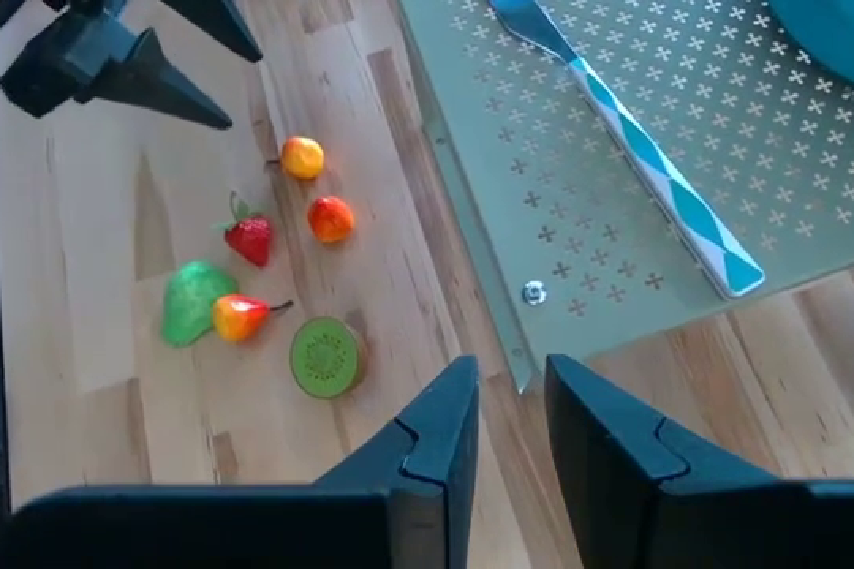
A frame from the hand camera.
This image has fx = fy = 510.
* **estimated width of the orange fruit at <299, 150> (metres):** 0.028
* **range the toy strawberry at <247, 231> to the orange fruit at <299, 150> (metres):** 0.069
